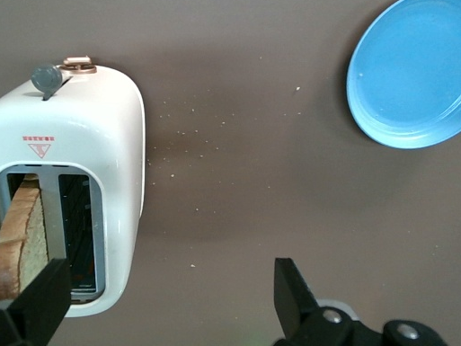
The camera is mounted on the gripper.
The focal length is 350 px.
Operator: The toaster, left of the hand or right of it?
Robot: Left.
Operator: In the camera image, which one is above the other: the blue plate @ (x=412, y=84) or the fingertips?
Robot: The blue plate @ (x=412, y=84).
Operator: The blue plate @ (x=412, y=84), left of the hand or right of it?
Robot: Right.
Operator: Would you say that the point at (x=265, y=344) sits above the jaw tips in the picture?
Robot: No.
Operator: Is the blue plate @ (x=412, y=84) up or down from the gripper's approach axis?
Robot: Up.
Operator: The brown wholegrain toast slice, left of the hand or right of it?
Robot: Left.
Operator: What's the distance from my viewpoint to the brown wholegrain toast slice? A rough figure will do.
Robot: 239 mm.
